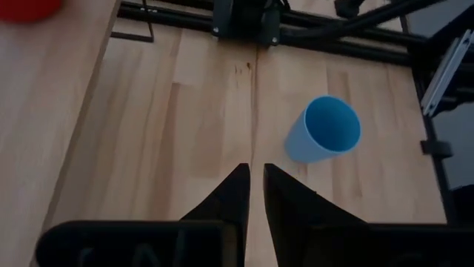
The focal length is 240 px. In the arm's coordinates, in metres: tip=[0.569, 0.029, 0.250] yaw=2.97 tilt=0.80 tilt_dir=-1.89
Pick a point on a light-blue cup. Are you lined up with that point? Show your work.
Light-blue cup: at (324, 133)
Spot straight below the gripper: (220, 225)
Error right in the image ≈ 0.157 m
Error up in the image ≈ 0.133 m
Image right, in the arm's axes = (cos(yaw), sin(yaw)) = (cos(2.97), sin(2.97)) = (-0.985, 0.171)
Image up, in the arm's axes = (-sin(yaw), cos(yaw)) = (-0.171, -0.985)
Move = error right · image right + error up · image up = 0.157 · (-0.985, 0.171) + 0.133 · (-0.171, -0.985) = (-0.177, -0.104) m
Target = tip + move = (0.569, 0.029) + (-0.177, -0.104) = (0.392, -0.075) m
Distance to move = √((-0.177)² + (-0.104)²) = 0.205 m
Lined up (within 0.02 m)? 0.205 ≥ 0.02, so no
